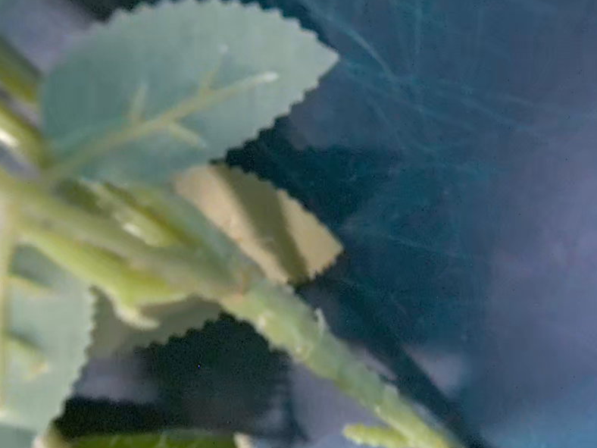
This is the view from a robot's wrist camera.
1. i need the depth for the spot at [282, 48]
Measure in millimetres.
64
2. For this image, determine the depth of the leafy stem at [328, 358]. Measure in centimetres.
8.0
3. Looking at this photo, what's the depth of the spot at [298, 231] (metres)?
0.075
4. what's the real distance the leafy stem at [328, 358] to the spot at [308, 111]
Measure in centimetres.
3.5
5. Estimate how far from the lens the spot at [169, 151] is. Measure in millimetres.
66
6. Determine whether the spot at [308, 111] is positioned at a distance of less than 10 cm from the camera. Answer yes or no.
Yes
